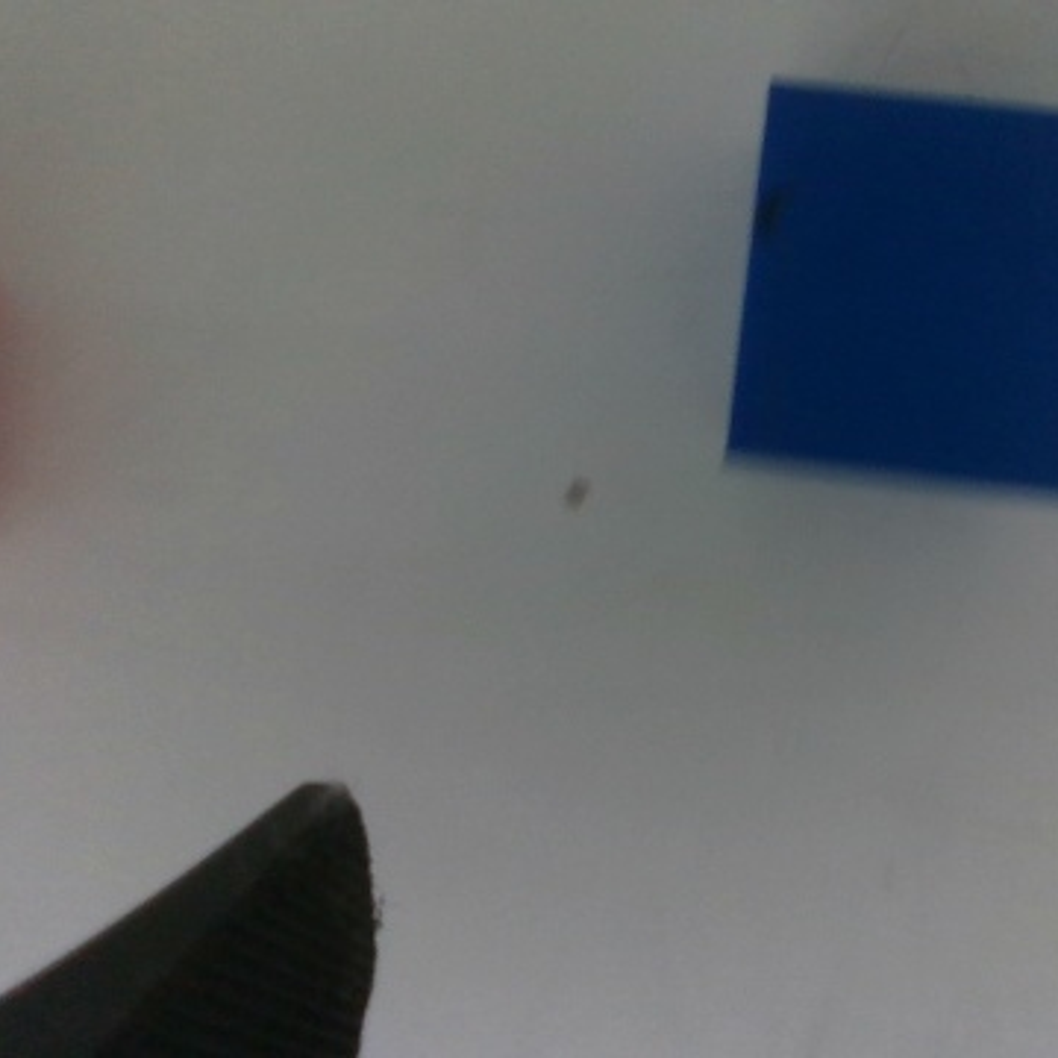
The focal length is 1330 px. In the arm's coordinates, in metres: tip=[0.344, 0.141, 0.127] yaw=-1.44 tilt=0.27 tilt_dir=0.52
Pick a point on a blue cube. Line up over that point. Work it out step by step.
Blue cube: at (938, 218)
Where the gripper would land: (809, 639)
Error right in the image ~ 0.017 m
Error up in the image ~ 0.065 m
Image right, in the arm's axes = (cos(yaw), sin(yaw)) = (cos(-1.44), sin(-1.44)) = (0.130, -0.991)
Image up, in the arm's axes = (-sin(yaw), cos(yaw)) = (0.991, 0.130)
Move = error right * image right + error up * image up = 0.017 * (0.130, -0.991) + 0.065 * (0.991, 0.130) = (0.067, -0.008) m
Goal = tip + move = (0.344, 0.141) + (0.067, -0.008) = (0.411, 0.133) m
Length of the move = sqrt(0.067**2 + (-0.008)**2) = 0.067 m
Lined up to begin with (within 0.02 m)? 0.067 >= 0.02, so no
